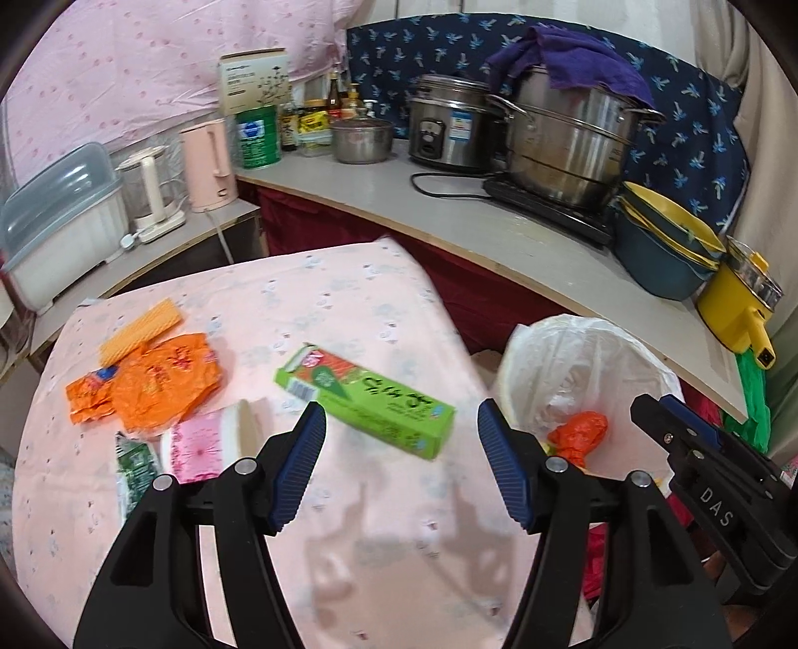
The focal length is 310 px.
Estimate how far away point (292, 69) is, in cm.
79.6
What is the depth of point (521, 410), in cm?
44.9
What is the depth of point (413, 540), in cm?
18.7
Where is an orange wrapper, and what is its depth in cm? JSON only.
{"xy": [583, 431], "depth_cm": 35.2}
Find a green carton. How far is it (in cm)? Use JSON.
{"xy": [369, 402], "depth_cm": 24.9}
